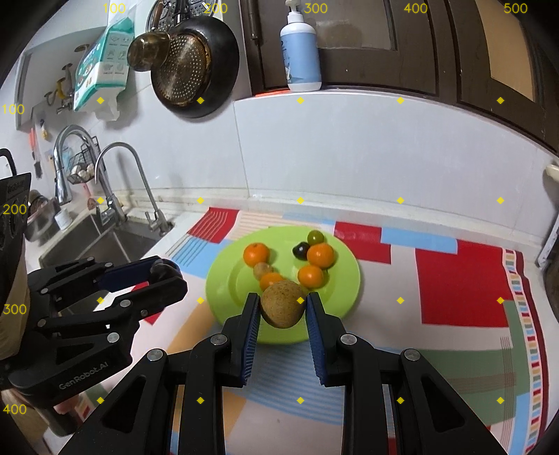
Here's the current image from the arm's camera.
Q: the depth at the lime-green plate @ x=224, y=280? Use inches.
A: 12.0 inches
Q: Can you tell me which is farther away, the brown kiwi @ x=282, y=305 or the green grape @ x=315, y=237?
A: The green grape
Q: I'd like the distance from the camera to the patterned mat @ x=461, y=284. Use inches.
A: 9.8 inches
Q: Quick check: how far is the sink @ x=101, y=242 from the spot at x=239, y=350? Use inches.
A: 28.7 inches
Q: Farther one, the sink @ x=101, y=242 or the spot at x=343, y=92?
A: The sink @ x=101, y=242
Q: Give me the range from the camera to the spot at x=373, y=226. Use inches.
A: 14.3 inches
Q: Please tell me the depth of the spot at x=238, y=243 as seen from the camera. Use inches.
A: 14.2 inches
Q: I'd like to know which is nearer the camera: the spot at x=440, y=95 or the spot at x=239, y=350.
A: The spot at x=239, y=350
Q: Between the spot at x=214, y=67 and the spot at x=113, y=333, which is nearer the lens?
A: The spot at x=113, y=333
